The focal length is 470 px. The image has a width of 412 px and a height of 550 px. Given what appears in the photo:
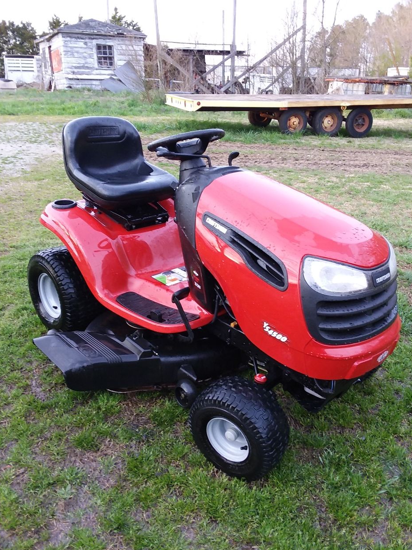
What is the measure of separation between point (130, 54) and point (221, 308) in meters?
19.4

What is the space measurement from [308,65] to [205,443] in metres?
17.7

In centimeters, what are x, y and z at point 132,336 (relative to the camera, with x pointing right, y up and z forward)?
(-38, -32, 242)

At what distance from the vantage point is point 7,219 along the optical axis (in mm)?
5130

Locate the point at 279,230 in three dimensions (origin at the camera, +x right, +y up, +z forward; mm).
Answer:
(274, 165, 1737)

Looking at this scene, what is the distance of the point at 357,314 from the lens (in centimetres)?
168

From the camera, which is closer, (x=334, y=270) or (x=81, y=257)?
(x=334, y=270)

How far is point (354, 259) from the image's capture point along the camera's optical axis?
1666 mm

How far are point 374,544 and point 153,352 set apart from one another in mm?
1197

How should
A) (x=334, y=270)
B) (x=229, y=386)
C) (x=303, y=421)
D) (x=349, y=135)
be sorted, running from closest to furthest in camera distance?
(x=334, y=270) → (x=229, y=386) → (x=303, y=421) → (x=349, y=135)

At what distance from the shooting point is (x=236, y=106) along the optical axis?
999 centimetres

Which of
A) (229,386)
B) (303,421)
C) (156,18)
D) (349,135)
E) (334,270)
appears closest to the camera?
(334,270)

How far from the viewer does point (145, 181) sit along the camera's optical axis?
269 cm

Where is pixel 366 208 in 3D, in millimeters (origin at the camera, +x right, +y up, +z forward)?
(1908, 783, 5551)

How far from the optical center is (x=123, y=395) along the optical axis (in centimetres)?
250

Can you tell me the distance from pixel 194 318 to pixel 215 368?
314 millimetres

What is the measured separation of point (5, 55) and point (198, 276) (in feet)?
121

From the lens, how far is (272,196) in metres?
1.92

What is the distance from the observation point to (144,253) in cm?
269

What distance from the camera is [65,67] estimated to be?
23671 mm

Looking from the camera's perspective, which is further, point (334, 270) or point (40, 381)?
point (40, 381)

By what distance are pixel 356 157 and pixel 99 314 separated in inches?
283

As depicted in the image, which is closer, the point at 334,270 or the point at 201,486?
the point at 334,270
